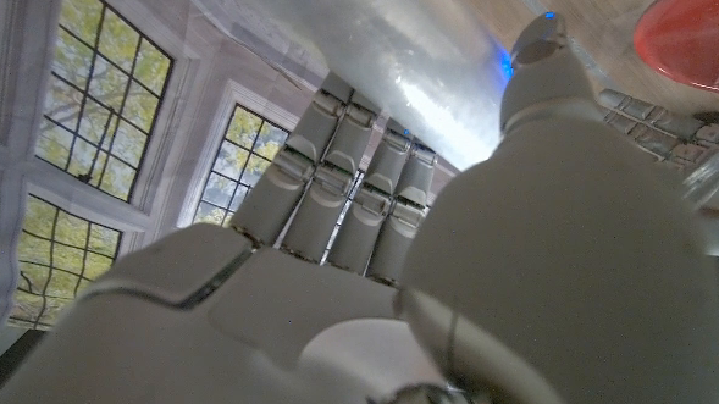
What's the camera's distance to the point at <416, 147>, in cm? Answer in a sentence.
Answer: The point at <416, 147> is at a depth of 13 cm.
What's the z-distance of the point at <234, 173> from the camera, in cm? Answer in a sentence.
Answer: Measured from the camera, the point at <234, 173> is 56 cm away.
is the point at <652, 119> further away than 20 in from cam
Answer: no
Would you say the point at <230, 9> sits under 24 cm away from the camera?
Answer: no
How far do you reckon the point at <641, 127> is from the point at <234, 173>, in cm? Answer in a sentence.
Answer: The segment joining the point at <641, 127> and the point at <234, 173> has a length of 63 cm.
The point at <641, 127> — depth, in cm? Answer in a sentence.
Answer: The estimated depth of the point at <641, 127> from the camera is 31 cm.
